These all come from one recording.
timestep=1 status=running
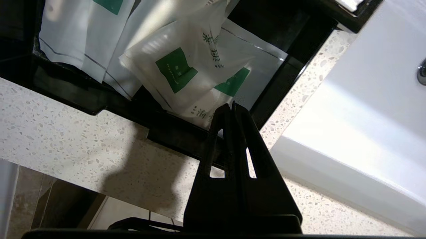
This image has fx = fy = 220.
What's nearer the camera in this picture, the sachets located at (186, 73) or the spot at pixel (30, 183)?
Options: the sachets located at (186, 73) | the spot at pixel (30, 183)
the sachets located at (186, 73)
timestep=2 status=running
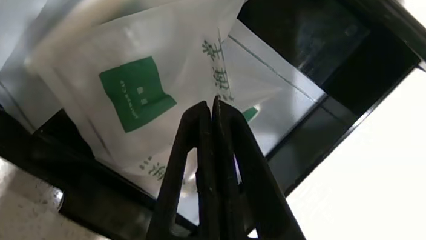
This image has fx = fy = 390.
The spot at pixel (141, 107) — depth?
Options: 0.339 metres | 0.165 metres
0.165 metres
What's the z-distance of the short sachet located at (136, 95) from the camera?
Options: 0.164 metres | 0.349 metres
0.164 metres
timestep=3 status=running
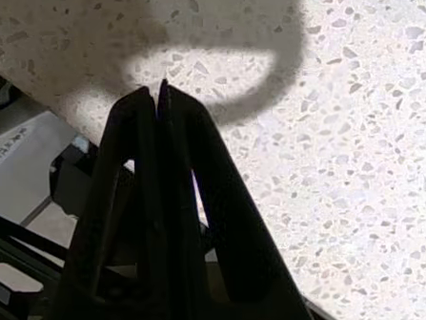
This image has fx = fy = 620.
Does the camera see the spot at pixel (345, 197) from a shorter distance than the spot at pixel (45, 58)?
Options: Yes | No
No
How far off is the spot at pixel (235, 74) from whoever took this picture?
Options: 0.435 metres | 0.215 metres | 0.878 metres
0.215 metres
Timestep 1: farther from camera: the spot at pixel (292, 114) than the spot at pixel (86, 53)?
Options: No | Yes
Yes
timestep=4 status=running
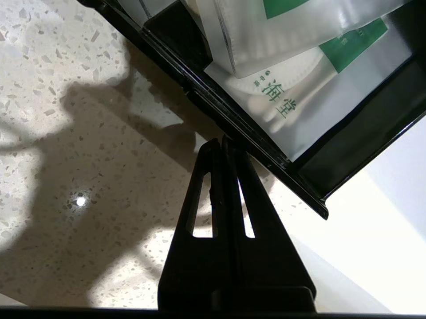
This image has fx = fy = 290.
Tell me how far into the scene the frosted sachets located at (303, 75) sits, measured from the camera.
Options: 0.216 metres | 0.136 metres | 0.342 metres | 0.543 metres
0.136 metres
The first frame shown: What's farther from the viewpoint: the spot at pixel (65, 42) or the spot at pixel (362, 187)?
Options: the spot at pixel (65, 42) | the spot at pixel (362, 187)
the spot at pixel (362, 187)
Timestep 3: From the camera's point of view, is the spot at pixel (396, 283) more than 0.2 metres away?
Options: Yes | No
Yes
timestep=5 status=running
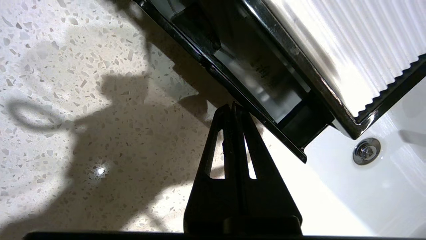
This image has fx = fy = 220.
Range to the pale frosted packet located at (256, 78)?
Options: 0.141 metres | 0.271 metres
0.141 metres
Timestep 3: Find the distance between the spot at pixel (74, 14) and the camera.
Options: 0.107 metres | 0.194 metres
0.194 metres
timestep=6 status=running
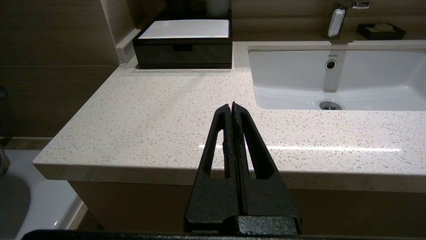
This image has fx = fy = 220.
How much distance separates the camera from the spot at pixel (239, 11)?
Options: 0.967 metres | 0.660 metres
0.660 metres
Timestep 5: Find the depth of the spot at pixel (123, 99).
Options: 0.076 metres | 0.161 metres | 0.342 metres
0.161 metres
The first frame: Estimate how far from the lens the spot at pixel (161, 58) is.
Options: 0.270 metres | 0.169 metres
0.169 metres
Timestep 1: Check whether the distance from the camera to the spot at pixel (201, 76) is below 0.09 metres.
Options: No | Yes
No
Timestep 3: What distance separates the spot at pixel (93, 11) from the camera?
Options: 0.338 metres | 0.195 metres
0.195 metres
